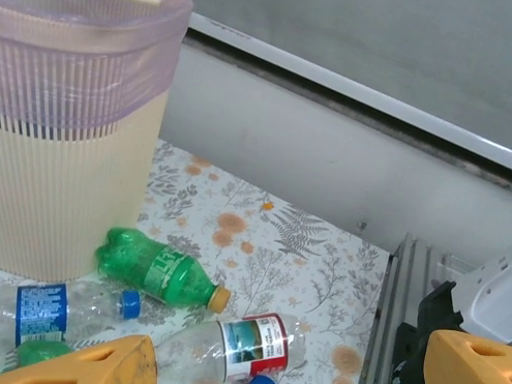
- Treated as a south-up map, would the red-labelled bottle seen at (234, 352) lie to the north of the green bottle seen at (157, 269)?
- yes
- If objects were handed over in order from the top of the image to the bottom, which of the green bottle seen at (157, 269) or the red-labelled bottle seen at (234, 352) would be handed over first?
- the green bottle
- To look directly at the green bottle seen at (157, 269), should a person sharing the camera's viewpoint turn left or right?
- left
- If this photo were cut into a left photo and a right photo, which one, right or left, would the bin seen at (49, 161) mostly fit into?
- left
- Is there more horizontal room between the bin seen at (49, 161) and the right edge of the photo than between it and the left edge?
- yes
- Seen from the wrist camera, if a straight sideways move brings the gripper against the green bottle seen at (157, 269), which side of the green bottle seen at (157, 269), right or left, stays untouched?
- left
